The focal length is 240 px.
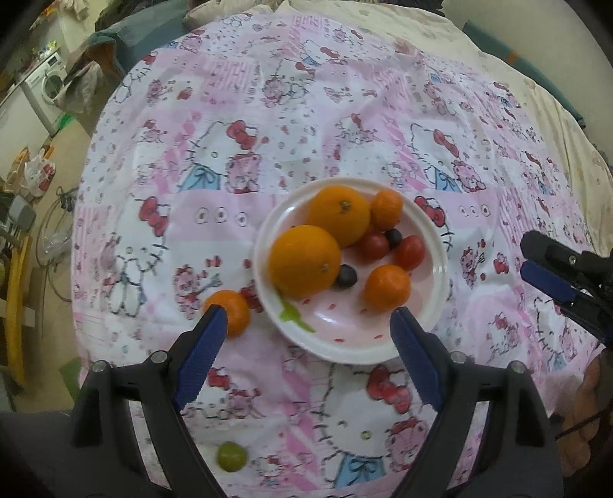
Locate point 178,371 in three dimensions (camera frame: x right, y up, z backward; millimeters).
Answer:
(-44, -42, -63)

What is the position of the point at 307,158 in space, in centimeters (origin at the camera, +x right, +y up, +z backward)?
(-0.1, 10.9, -27.9)

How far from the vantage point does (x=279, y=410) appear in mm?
180

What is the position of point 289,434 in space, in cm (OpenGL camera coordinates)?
(-1.8, -17.5, -16.8)

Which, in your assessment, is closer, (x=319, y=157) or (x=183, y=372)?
(x=183, y=372)

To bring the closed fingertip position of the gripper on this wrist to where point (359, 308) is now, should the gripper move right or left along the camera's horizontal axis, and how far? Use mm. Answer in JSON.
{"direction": "right", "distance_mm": 52}

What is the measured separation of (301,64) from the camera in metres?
0.35

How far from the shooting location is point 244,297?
21.9cm

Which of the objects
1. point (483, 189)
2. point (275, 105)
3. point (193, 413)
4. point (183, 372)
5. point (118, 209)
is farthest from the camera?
point (275, 105)

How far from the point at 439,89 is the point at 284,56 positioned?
0.34m

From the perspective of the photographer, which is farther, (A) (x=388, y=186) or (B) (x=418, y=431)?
(A) (x=388, y=186)

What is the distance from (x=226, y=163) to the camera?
10.52 inches

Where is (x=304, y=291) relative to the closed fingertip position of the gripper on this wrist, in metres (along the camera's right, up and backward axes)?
(-0.003, -0.004, -0.068)

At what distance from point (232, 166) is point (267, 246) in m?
0.12

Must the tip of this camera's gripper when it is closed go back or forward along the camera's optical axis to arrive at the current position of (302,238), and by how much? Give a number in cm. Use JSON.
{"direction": "forward", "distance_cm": 6.2}

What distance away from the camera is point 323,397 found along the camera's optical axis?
0.19 metres

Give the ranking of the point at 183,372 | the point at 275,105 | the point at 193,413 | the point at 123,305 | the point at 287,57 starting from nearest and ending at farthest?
the point at 183,372 < the point at 193,413 < the point at 123,305 < the point at 275,105 < the point at 287,57

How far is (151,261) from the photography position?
206mm

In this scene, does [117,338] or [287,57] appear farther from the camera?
[287,57]

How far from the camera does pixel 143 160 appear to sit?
241mm

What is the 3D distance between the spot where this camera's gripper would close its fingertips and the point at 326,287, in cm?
7.4

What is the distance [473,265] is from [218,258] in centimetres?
30.4

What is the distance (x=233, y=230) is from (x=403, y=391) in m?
0.24

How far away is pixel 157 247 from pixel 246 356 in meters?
0.14

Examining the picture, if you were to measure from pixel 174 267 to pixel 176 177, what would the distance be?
0.11 m

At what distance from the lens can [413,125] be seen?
333 millimetres

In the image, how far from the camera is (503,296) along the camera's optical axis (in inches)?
9.19
